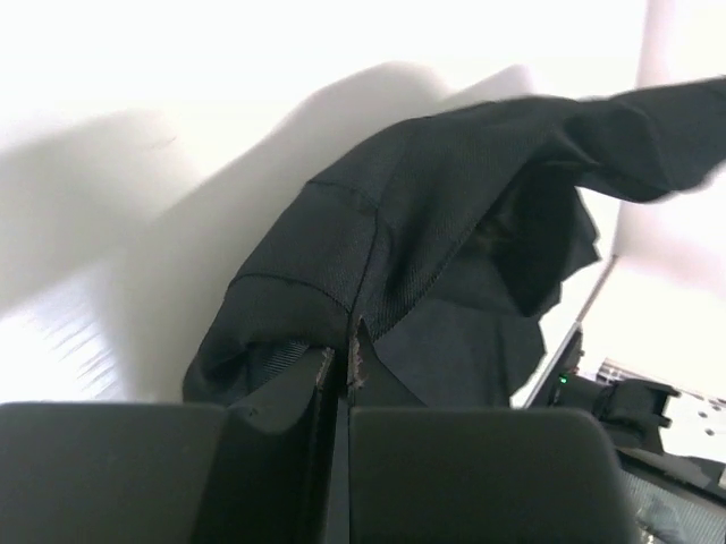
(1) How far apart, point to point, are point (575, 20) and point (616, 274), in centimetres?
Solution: 53.1 cm
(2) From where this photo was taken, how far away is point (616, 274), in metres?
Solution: 0.791 m
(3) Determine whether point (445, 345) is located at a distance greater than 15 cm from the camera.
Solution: yep
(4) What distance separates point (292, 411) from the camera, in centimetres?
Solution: 7.4 cm
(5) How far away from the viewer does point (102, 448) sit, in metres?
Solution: 0.031 m
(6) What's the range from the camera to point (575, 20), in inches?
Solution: 15.3 in
